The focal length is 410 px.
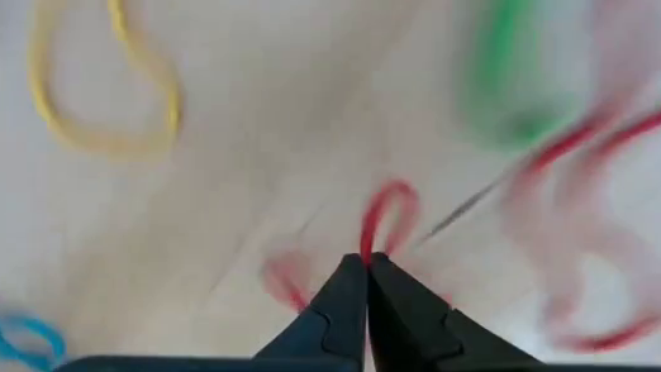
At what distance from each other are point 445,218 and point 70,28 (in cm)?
12.7

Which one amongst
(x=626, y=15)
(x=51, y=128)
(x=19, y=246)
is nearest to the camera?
(x=626, y=15)

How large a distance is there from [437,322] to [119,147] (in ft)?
0.370

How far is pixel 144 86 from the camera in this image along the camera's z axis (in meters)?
0.121

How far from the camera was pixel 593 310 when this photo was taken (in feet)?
0.497

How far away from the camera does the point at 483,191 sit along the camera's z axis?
0.131 metres

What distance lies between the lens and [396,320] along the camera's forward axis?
0.071 m

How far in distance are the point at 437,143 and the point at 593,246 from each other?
6.6 cm

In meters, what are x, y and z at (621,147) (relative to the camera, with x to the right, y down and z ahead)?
(0.084, -0.011, 0.122)

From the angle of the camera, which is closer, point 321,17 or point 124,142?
point 321,17

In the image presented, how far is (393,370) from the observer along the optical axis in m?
0.076

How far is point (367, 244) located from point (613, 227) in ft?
0.260

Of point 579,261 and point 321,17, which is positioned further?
point 579,261

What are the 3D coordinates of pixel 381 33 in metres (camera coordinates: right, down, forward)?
(0.013, -0.040, 0.111)

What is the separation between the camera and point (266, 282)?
0.507 ft

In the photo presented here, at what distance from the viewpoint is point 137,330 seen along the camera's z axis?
0.172 m

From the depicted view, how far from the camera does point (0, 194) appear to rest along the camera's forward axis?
14.2cm
